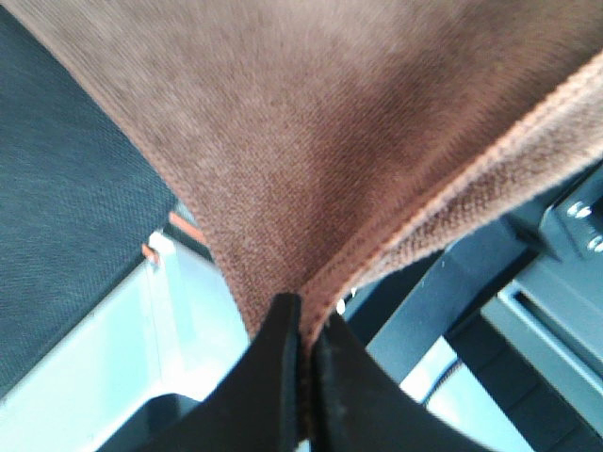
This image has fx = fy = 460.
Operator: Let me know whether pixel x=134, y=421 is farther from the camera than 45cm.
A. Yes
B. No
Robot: B.
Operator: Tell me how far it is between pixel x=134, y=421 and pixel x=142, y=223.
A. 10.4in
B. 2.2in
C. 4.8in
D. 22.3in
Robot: C.
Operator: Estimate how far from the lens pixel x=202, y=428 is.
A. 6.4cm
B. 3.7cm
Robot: A.
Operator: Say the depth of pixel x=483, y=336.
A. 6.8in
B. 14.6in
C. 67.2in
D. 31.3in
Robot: B.
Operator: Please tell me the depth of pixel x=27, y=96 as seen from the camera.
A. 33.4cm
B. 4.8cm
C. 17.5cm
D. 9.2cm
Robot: C.
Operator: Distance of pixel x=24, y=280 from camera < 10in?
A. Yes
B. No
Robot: A.
